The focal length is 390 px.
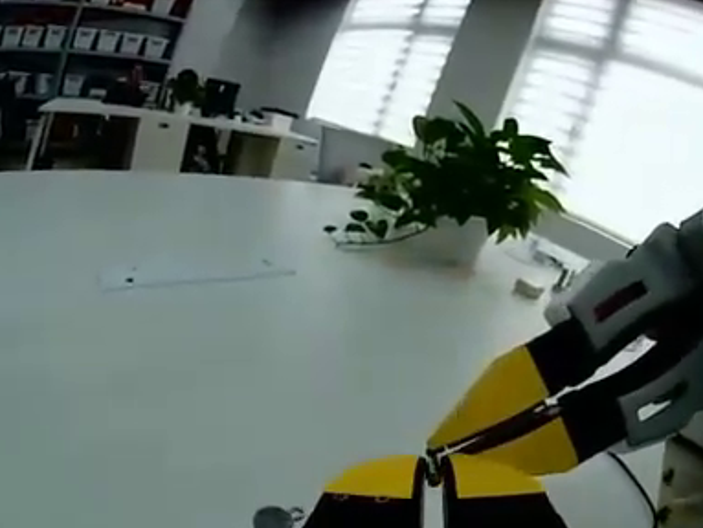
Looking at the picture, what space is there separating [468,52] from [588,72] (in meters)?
0.940

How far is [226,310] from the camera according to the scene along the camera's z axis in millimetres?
433

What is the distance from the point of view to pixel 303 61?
4197 mm

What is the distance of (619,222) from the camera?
75.73 inches

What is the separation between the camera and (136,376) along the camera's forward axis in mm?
291

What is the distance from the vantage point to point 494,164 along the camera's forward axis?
780 mm

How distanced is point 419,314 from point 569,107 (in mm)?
2300

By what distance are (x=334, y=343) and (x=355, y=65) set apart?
12.492 ft

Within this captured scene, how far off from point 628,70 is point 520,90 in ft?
2.594

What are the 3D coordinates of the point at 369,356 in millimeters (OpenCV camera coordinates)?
(19, 103, 425)

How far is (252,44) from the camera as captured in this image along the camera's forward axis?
471.4 centimetres

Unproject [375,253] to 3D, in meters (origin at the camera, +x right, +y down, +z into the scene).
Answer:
(0.047, -0.020, 0.775)

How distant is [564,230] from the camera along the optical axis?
2.146 metres

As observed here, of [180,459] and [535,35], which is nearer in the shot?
[180,459]

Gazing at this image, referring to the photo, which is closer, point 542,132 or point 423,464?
point 423,464

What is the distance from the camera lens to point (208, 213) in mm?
735

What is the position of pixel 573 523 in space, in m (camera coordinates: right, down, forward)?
(0.177, 0.221, 0.233)

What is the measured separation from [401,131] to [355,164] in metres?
1.633

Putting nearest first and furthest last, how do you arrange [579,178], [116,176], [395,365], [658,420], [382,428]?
[658,420], [382,428], [395,365], [116,176], [579,178]

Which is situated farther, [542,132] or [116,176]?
[542,132]

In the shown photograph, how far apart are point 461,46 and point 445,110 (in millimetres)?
564

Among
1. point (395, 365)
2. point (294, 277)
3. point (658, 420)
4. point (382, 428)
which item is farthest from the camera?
point (294, 277)

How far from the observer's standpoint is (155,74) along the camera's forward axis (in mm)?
4049
